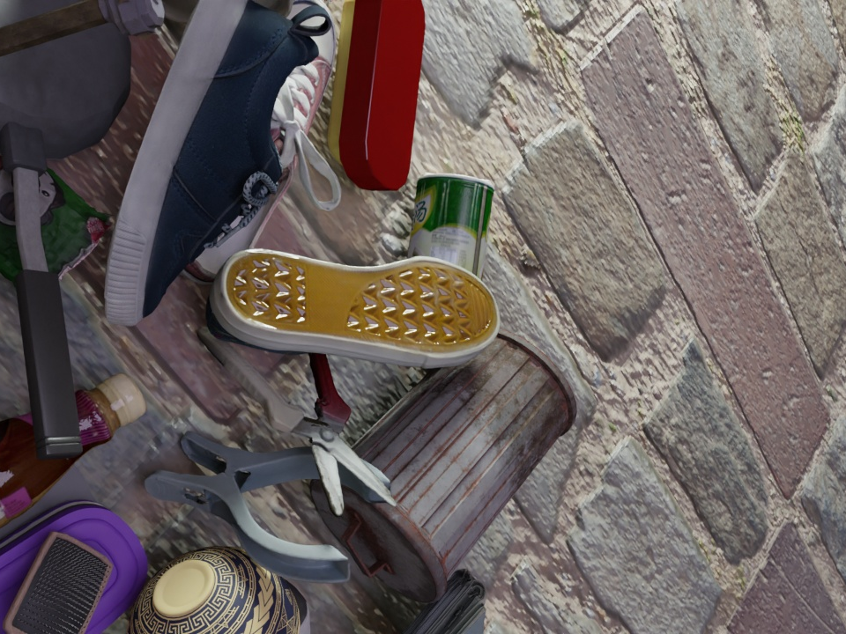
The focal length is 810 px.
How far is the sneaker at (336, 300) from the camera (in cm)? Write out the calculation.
Edges: (207, 302), (499, 318)
True size parallel to the image plane: about 21.8 cm
Apparent size = sqrt((499 - 207)^2 + (318 - 302)^2) = 292 px
Depth = focal length * true size / apparent size = 810 * 21.8 / 292 = 60.5 cm
